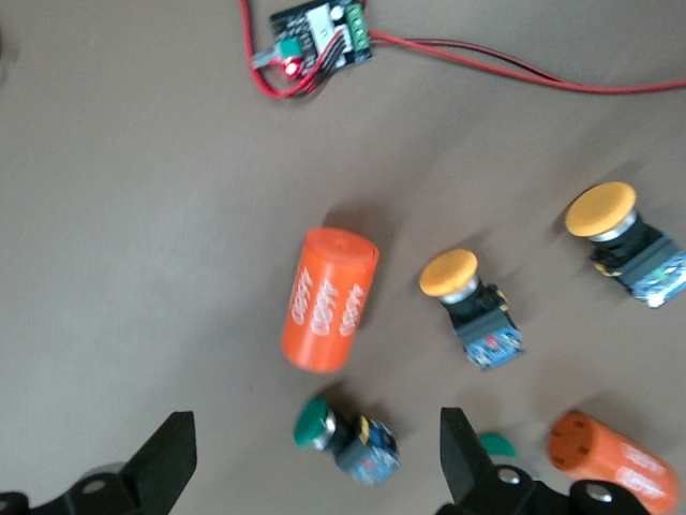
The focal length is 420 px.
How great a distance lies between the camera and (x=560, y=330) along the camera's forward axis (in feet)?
0.969

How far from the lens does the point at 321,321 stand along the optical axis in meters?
0.250

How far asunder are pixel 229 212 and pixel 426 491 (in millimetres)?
290

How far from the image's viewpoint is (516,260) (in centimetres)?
27.7

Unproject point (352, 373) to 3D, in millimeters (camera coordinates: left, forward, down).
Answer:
(-4, 318, 86)

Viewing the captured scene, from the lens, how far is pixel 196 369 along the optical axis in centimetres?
32.2

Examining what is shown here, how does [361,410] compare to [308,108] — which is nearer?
[308,108]

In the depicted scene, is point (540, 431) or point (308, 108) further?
point (540, 431)

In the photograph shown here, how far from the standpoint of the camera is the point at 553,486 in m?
0.353

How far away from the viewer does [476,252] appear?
0.276 metres

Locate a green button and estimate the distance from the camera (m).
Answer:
(345,438), 0.313 m

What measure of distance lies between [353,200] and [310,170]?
0.108 ft

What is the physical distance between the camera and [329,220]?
0.273 meters

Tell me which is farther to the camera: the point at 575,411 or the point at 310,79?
the point at 575,411

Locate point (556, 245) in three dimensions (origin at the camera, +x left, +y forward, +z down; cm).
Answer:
(-13.8, 27.2, -1.1)

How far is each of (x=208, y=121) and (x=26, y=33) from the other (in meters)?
0.111

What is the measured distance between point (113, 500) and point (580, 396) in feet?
1.064

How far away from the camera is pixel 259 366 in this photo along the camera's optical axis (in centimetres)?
31.9
